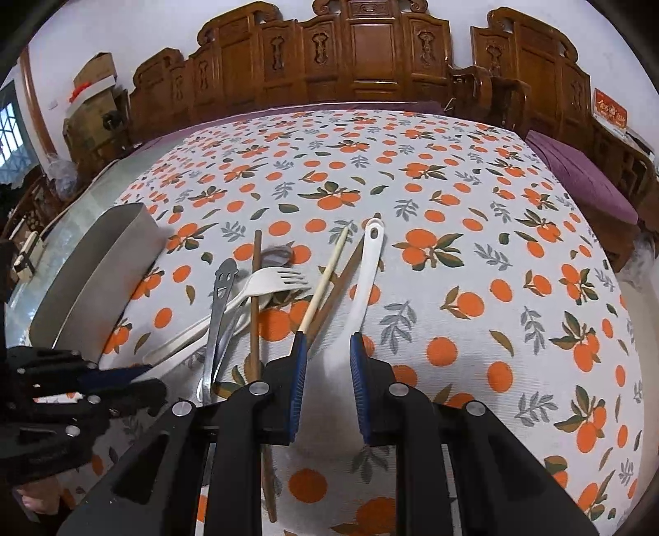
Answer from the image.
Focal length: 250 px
How distant is the spot at pixel <230, 304> from the long white spoon at <363, 280>? Reply in plain English. About 9.6 centimeters.
The long white spoon at <363, 280> is how far from the camera? Reply in plain English. Close to 18.3 centimeters.
the depth at the spot at pixel <235, 370>? Reply in plain English. The camera is 15.2 centimeters from the spot at pixel <235, 370>.
Where along the depth axis is the spot at pixel <512, 340>, counting from the camera? Reply in plain English. Roughly 14.0 centimeters from the viewpoint.
At what distance from the camera does the spot at pixel <369, 417> appear? Reply in plain English. Maybe 6.9 centimeters.
Find out if the spot at pixel <230, 173> is farther than 40 centimeters from the camera Nope.
